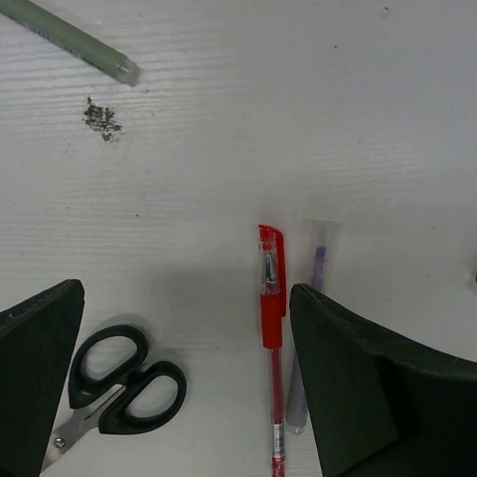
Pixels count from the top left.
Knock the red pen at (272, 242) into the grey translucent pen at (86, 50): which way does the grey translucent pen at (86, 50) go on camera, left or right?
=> Left
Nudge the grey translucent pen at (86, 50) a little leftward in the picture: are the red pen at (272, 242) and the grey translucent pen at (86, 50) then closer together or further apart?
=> Further apart
